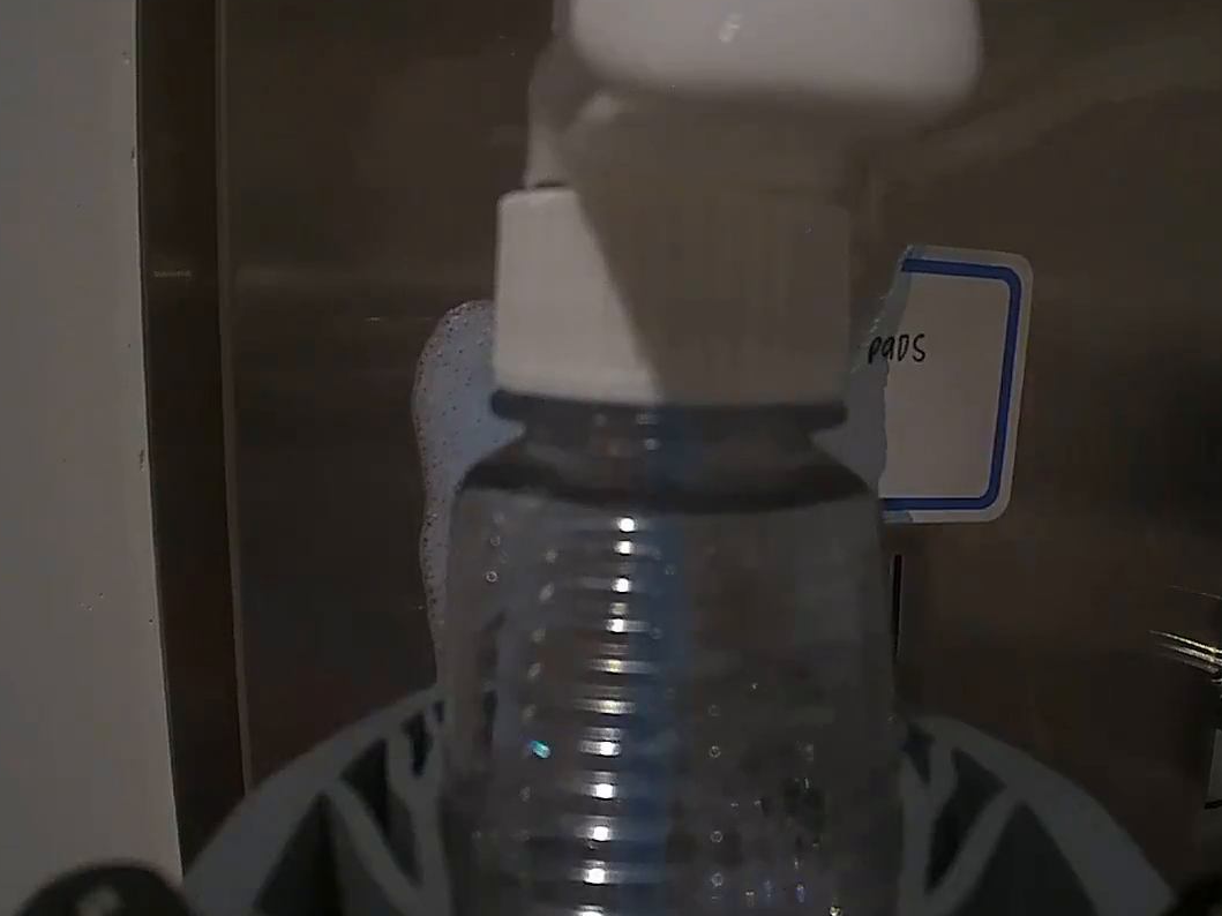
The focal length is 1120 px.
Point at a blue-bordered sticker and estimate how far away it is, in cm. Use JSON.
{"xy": [956, 322], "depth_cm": 23.7}
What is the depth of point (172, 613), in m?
0.238
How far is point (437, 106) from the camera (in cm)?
19.5
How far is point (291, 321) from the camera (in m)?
0.192
